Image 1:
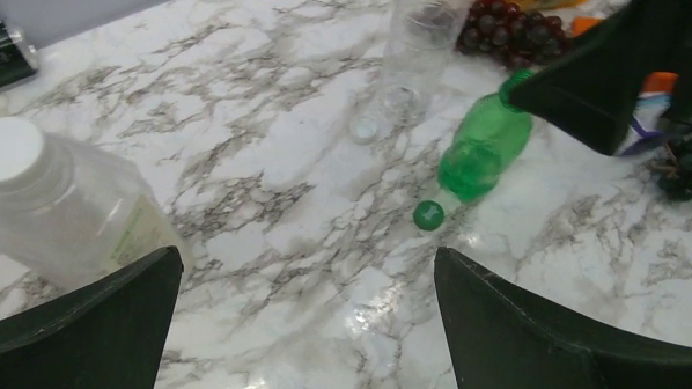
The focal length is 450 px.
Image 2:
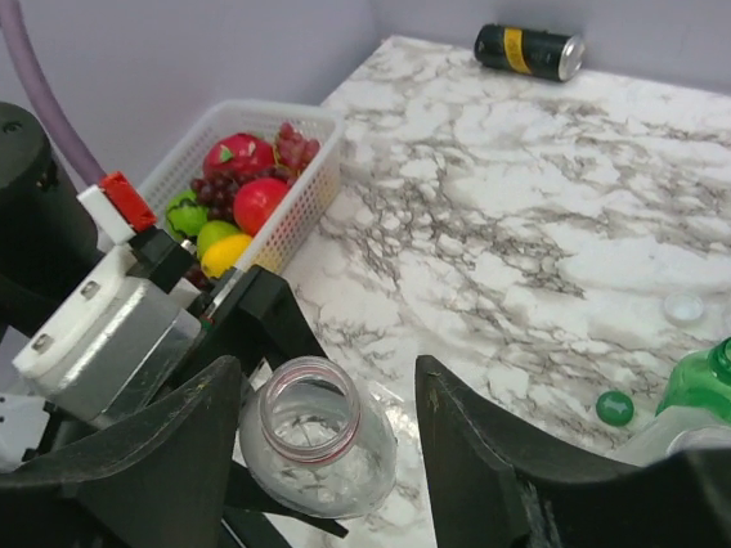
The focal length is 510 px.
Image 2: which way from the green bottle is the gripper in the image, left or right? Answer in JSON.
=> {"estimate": "left"}
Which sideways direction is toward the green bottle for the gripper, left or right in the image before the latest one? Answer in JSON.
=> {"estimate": "right"}
